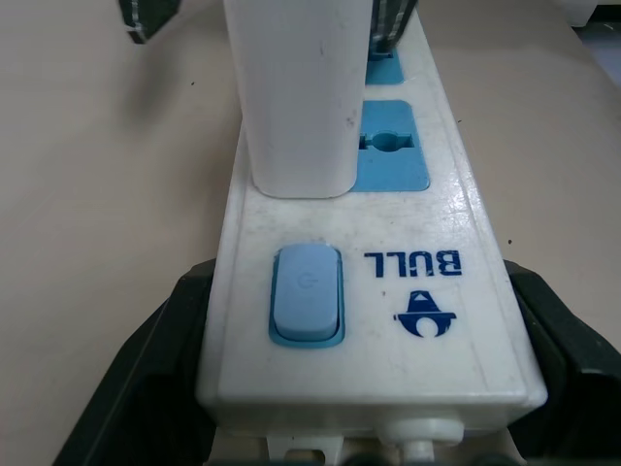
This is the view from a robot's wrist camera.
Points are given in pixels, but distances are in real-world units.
The distance of point (154, 181) from point (200, 282) is about 0.064 m.
The distance of point (177, 321) from point (604, 277) is about 0.112 m.
The distance of point (333, 140) from point (478, 201) is about 0.035 m.
